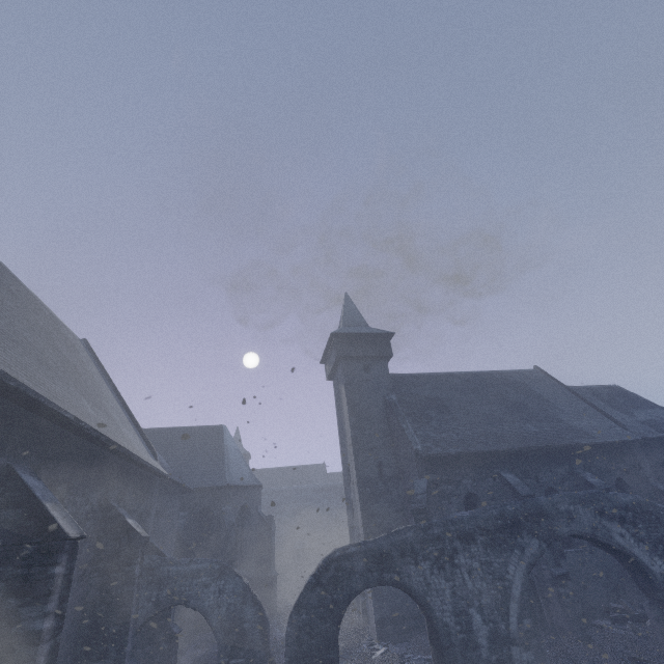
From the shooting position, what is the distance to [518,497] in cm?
1512

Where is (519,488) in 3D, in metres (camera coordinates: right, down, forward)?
(8.64, 7.20, 15.31)

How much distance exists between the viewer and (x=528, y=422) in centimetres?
1916

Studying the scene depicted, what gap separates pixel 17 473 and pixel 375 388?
1687 centimetres

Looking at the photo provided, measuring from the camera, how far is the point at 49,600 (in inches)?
196

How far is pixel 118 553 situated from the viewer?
28.5 feet

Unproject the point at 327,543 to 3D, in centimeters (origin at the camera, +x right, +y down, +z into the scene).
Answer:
(-47, 2105, 3309)

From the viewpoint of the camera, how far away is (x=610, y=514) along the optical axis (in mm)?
11828

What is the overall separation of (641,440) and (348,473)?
16398 mm

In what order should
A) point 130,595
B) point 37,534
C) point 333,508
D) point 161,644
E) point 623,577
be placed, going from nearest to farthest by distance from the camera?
point 37,534 → point 130,595 → point 161,644 → point 623,577 → point 333,508

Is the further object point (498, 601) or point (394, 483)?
point (394, 483)

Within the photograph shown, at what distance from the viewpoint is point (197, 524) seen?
20.5m

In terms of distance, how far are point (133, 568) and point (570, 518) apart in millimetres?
13842

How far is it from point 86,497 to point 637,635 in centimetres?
1938

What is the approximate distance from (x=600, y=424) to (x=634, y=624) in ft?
32.1

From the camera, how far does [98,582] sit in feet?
27.3

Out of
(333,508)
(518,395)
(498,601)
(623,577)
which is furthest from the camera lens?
(333,508)

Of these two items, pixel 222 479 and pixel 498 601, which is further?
pixel 222 479

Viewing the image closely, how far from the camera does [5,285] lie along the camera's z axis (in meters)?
9.66

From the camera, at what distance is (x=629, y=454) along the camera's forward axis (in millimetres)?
18219

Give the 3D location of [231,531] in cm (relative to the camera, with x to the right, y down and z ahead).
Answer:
(-585, 1166, 1939)

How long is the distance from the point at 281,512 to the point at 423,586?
3040 centimetres

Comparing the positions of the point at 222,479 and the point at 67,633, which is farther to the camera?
the point at 222,479
